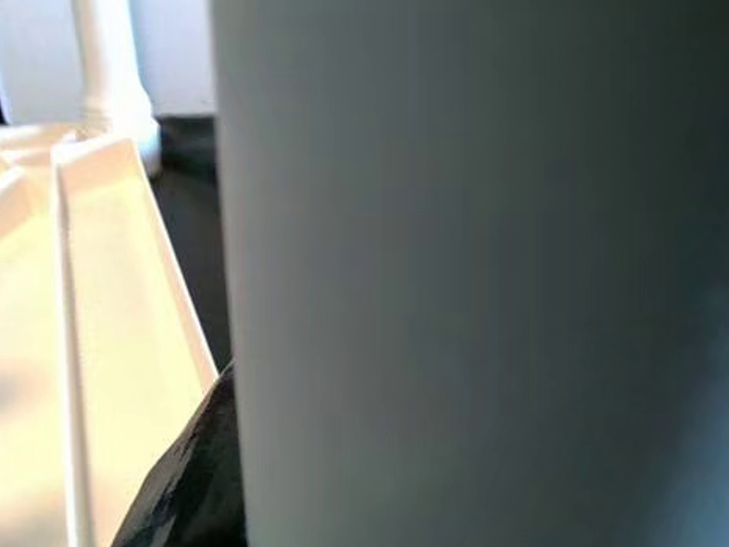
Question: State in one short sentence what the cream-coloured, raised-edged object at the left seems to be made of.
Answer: It seems to be made of plastic.

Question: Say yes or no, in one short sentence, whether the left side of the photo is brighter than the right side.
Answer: Yes, the left side is brighter than the right side.

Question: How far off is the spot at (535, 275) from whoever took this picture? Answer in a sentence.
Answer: Along the camera's viewing axis, the spot at (535, 275) is 4.9 cm out.

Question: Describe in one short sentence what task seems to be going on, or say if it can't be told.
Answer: The task can't be told, because a blurry grey surface blocks most of the view.

